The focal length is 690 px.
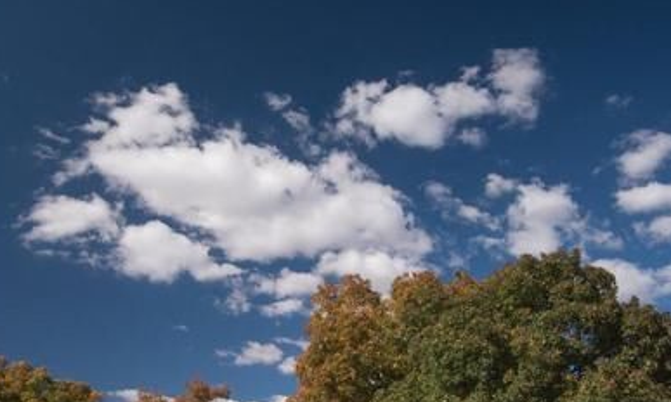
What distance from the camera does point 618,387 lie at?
1095 inches

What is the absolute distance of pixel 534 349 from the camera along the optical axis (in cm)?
2841

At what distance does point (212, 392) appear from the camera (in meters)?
57.8

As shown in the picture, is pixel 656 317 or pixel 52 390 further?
pixel 52 390

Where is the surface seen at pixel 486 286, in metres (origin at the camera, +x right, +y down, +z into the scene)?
(7.21, 4.19, 33.27)

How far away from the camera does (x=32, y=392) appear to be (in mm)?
49776

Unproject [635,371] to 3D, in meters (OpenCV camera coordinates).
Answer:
(12.26, 7.06, 28.55)

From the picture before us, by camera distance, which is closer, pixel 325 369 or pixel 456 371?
pixel 456 371

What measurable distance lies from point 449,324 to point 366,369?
6124mm

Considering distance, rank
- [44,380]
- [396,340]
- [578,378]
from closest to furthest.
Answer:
[578,378], [396,340], [44,380]

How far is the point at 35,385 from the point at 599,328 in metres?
40.4

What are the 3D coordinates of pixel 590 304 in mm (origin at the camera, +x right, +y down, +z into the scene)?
(11253, 4638, 30840)

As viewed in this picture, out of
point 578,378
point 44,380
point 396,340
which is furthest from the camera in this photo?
point 44,380

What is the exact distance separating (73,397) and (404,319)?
30.8 m

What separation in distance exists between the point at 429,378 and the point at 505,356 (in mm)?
3417

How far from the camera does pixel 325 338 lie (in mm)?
35912

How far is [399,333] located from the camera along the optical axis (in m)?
34.7

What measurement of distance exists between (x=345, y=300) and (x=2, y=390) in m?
28.1

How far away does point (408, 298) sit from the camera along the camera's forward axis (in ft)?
118

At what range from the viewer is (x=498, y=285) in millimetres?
32880

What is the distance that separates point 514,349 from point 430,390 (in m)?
3.97

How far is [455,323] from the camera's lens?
31259 mm
